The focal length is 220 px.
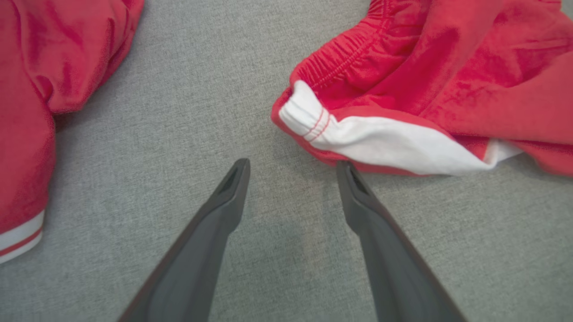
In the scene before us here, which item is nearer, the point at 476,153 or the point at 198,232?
the point at 198,232

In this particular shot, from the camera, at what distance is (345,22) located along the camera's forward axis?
6.23 inches

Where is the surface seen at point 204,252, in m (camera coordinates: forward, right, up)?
(0.065, -0.024, -0.030)

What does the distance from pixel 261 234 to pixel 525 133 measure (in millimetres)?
150

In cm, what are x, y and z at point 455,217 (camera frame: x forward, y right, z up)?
(12.4, 9.8, -3.7)

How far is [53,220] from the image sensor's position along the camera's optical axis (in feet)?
0.410

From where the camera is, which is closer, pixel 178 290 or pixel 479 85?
pixel 178 290

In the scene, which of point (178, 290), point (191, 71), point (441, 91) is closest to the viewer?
point (178, 290)

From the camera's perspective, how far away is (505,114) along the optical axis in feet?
0.349

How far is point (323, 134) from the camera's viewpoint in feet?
0.277

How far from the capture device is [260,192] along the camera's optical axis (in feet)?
0.417

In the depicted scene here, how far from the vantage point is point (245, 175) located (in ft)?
0.329

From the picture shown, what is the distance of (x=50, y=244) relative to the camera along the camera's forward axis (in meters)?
0.122

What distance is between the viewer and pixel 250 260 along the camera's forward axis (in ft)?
0.389

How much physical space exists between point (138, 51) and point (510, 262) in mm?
277

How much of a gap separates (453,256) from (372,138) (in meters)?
0.093

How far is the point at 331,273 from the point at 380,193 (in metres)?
0.052

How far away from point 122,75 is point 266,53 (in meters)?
0.102

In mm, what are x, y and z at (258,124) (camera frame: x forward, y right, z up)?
(137, -17, 19)

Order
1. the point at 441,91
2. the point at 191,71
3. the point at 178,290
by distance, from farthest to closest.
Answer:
the point at 191,71 → the point at 441,91 → the point at 178,290

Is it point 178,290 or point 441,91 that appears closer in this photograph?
point 178,290

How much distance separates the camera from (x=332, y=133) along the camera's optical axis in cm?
8.5

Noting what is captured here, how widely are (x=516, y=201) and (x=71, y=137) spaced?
0.935 ft
